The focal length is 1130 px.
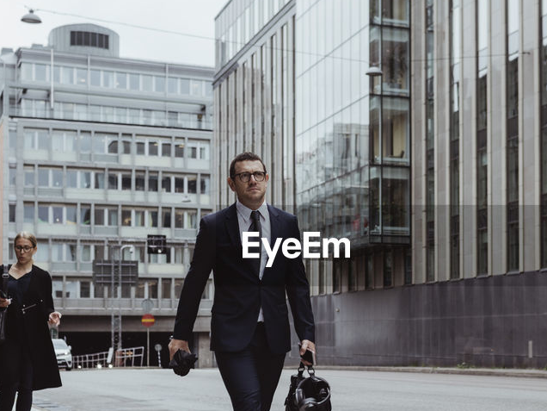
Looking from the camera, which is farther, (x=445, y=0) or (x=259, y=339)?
(x=445, y=0)

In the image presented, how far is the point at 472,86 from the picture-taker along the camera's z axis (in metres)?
42.1

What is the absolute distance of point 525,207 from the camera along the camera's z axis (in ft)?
124

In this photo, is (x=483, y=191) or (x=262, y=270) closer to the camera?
(x=262, y=270)

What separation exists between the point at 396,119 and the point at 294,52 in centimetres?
1285

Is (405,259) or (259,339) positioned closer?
(259,339)

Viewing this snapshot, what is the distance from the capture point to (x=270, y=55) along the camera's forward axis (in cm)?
6382

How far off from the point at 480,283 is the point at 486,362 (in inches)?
114

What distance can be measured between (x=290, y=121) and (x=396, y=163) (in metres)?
13.7

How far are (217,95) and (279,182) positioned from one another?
54.0 ft

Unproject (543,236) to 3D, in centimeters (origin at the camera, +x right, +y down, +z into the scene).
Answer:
(886, 101, 3650)

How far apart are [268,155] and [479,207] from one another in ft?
79.1

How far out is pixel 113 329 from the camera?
66535 mm

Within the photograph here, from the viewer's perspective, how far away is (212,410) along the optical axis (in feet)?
53.2

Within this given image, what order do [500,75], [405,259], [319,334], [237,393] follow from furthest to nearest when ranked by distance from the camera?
[319,334] → [405,259] → [500,75] → [237,393]

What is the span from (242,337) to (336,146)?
1768 inches

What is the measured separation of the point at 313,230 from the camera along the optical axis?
52865 mm

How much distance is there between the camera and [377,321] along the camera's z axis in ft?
164

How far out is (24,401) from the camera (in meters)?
9.62

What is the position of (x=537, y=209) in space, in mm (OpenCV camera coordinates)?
(8762, 130, 36852)

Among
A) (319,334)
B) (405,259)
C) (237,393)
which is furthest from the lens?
(319,334)

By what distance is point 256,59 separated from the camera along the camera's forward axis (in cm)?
6667

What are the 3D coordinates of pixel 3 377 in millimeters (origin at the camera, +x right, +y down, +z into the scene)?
(-2194, 1405, 9395)
